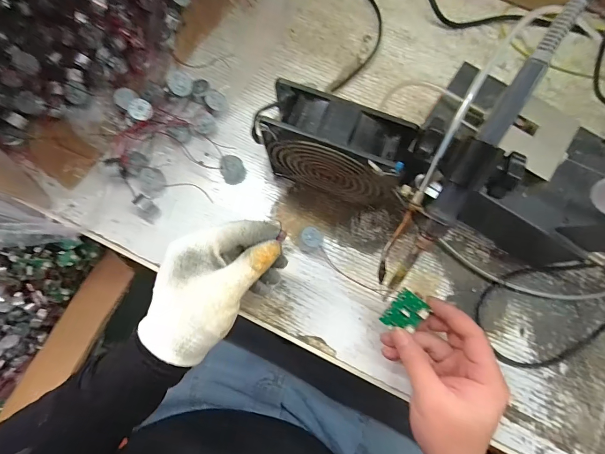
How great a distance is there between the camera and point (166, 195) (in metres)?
0.356

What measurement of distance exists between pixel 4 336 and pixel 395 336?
602 mm

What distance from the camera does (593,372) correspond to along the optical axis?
1.050 feet

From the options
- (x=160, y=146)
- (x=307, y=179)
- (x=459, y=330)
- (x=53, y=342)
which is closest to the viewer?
(x=459, y=330)

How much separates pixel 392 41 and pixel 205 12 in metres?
0.231

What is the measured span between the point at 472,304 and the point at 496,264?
53 mm

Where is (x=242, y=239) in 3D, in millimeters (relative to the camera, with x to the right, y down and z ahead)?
(-49, 11, 265)

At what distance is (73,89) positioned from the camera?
1.170 feet

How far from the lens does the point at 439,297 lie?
0.338 meters

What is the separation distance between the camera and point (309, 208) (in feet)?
1.172

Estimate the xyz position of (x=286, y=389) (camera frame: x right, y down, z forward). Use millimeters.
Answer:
(-20, 206, 410)

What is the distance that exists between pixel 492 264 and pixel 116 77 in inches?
18.18

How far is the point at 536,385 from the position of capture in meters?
0.319

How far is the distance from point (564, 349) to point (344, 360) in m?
0.220

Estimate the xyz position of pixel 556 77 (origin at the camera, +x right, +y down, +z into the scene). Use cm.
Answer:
(30.6, -18.0, 39.1)

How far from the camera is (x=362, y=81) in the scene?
15.35 inches

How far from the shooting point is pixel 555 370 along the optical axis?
0.321 meters

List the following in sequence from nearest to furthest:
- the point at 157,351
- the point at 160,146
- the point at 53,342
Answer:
1. the point at 157,351
2. the point at 160,146
3. the point at 53,342

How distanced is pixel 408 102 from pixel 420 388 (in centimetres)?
30.1

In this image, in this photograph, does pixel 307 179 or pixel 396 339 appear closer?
pixel 396 339

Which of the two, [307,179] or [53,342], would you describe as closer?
[307,179]

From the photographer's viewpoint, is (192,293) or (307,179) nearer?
(192,293)

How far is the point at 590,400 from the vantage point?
1.033ft
